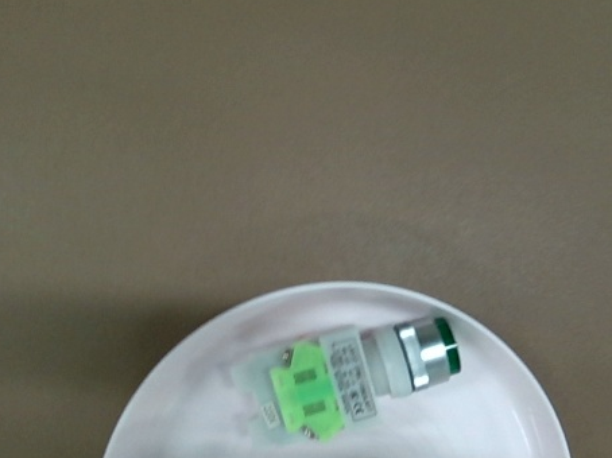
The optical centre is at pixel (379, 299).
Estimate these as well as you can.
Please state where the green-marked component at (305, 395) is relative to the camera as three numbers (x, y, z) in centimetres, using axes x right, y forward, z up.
(-2.6, 18.4, -3.4)
